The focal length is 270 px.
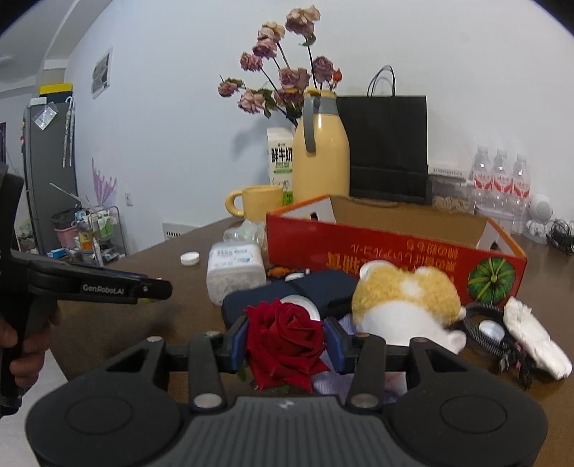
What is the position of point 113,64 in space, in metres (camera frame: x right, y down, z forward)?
(-1.216, -1.356, 1.178)

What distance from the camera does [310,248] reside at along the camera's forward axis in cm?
33.0

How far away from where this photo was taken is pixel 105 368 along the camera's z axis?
63 millimetres

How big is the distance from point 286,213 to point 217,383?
335 millimetres

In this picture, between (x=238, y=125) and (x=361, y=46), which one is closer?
(x=361, y=46)

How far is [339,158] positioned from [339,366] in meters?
0.55

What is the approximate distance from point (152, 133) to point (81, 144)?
1322 mm

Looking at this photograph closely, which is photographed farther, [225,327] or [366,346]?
[225,327]

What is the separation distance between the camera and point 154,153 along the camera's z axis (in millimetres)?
1210

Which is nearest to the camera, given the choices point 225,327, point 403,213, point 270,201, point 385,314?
point 385,314

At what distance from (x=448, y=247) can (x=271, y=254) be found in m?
0.23

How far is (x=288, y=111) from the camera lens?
2.262 ft

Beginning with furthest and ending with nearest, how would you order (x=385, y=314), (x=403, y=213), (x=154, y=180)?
(x=154, y=180) → (x=403, y=213) → (x=385, y=314)

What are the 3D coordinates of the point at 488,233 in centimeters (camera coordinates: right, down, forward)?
(34.3, -4.4, 36.1)

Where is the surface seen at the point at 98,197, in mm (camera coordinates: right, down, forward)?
(-1539, -497, 1720)

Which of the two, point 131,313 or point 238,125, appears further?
point 238,125

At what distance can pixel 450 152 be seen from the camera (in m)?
0.61

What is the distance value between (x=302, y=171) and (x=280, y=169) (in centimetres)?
14.3

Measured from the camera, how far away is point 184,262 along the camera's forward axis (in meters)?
0.39

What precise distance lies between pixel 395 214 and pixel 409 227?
0.119ft

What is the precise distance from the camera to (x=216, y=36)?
2.658 feet

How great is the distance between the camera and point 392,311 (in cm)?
17.3

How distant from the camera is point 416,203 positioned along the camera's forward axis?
0.61 metres
